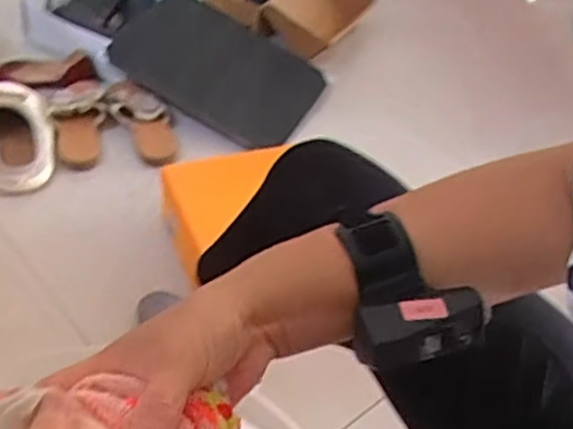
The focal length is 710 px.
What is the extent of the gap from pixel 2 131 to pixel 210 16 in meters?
0.523

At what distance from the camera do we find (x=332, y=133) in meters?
1.885

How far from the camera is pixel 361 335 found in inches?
14.66

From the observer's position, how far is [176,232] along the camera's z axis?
102.6 centimetres

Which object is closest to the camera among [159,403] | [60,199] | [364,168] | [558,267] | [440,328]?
[159,403]

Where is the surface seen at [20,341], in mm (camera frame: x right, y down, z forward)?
(-347, 166, 905)

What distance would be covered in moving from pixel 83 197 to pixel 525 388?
0.771m

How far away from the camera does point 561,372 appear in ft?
1.709

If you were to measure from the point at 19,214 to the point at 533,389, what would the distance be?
2.646 feet

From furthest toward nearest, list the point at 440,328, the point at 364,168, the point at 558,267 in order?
1. the point at 364,168
2. the point at 558,267
3. the point at 440,328

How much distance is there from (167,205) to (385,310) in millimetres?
708

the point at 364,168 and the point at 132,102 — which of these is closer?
the point at 364,168

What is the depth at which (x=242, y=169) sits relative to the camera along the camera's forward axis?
3.552ft

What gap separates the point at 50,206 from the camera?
42.70 inches

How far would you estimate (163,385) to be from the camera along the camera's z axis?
32.8 centimetres

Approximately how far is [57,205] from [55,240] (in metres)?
0.084

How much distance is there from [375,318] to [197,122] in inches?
36.93

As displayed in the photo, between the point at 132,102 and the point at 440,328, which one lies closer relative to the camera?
the point at 440,328

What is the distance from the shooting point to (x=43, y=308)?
939mm

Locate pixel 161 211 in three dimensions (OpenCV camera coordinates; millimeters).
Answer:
(-192, -5, 1071)

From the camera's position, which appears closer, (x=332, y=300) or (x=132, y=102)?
(x=332, y=300)

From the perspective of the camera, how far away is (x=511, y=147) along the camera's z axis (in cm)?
210.6

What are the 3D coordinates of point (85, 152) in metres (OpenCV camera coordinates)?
(-0.340, -0.106, 1.176)
